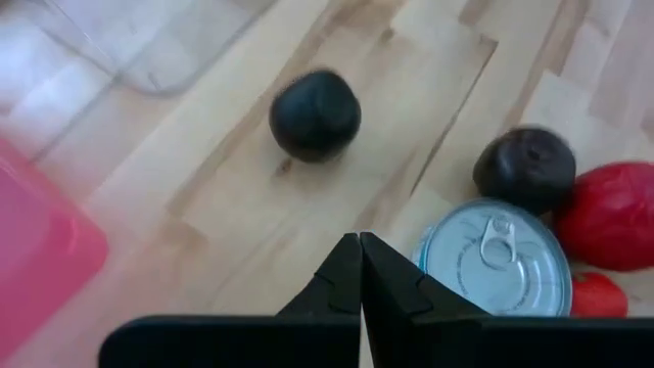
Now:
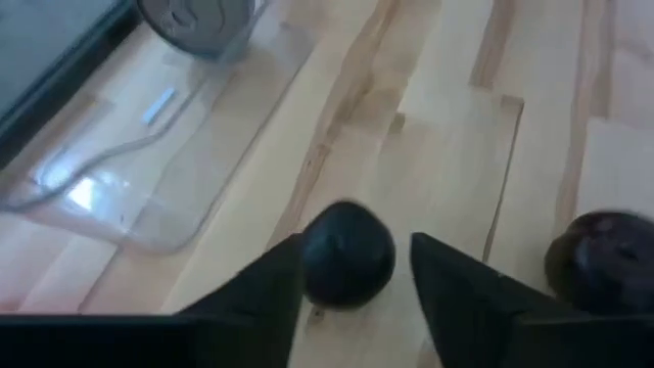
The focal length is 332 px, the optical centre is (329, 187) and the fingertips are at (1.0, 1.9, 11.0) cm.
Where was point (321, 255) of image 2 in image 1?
[297, 105]
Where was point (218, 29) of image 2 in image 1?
out of view
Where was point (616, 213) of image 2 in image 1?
[536, 129]
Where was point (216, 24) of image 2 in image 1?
out of view
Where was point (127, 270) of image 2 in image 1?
[117, 103]
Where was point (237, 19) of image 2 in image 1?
out of view
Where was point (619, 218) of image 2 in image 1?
[537, 132]
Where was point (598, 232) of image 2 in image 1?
[518, 139]
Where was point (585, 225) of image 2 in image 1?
[511, 135]
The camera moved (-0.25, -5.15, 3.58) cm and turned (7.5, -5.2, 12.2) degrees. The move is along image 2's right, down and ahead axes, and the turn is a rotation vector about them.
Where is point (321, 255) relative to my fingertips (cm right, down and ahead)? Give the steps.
Same point in image 1: (297, 105)
Lens distortion: small
Without the rotation = (297, 105) rotated by (-7.5, 5.2, -12.2) degrees = (316, 155)
Parallax in y = 155 − 255 = -100 px
Pixels from centre = 155 − 187 = -32 px
Depth = (focal length × move down − pixels from centre × move ahead) ÷ parallax = (332 × (-5.15) − (-32) × 3.58) ÷ (-100) = (-1709.8 − (-114.56)) ÷ (-100) = -1595.24 ÷ (-100) = 16.0 cm
Right of the camera = (x − centre x) × depth ÷ focal length = (321 − 329) × 16.0 ÷ 332 = -0.4 cm
Down from the camera = (y − centre y) × depth ÷ focal length = (255 − 187) × 16.0 ÷ 332 = 3.3 cm
Offset = (right, down, depth) − fingertips = (-0.4, 3.3, 16.0) − (1.0, 1.9, 11.0) = (-1.4, 1.4, 5.0) cm
Would closing now pinch that exact spot? no
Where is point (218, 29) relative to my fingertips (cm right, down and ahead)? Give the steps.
Same point in image 1: out of view, so can't triangulate
Estimated depth ≈ 26.4 cm
Right of the camera ≈ -9.0 cm
Down from the camera ≈ -12.7 cm
Offset = (right, down, depth) − fingertips = (-9.0, -12.7, 26.4) − (1.0, 1.9, 11.0) = (-10.0, -14.6, 15.4) cm
Would closing now pinch that exact spot? no
